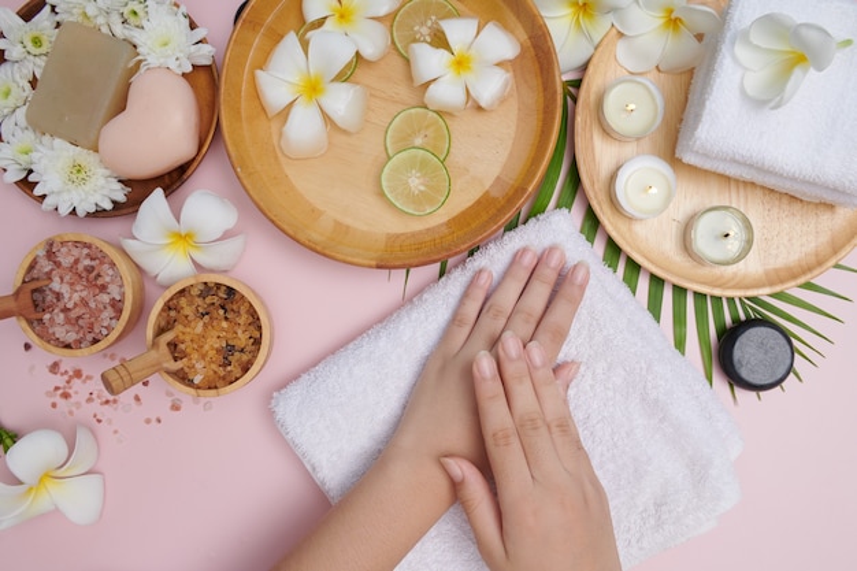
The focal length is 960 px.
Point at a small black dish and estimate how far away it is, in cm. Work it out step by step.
Position in the image: (756, 355)
Endpoints: (720, 347), (793, 363)
Size in the image = sqrt((793 - 720)^2 + (363 - 347)^2) = 75 px
Real size ≈ 4.9 cm
Depth = focal length * real size / size in the image = 960 * 4.9 / 75 = 62.7 cm
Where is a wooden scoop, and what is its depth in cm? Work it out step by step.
Position in the image: (141, 366)
Endpoints: (104, 386), (174, 336)
Size in the image = sqrt((174 - 104)^2 + (386 - 336)^2) = 86 px
Real size ≈ 5.3 cm
Depth = focal length * real size / size in the image = 960 * 5.3 / 86 = 59.2 cm
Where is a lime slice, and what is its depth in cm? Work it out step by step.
Position in the image: (415, 181)
Endpoints: (388, 162), (444, 201)
Size in the image = sqrt((444 - 388)^2 + (201 - 162)^2) = 68 px
Real size ≈ 4.4 cm
Depth = focal length * real size / size in the image = 960 * 4.4 / 68 = 62.1 cm
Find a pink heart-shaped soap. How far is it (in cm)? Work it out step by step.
Position in the image: (152, 128)
Endpoints: (119, 175), (184, 78)
Size in the image = sqrt((184 - 119)^2 + (175 - 78)^2) = 117 px
Real size ≈ 7.2 cm
Depth = focal length * real size / size in the image = 960 * 7.2 / 117 = 59.1 cm
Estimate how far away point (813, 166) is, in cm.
56.3
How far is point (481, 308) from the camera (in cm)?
63.5
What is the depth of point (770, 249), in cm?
61.9
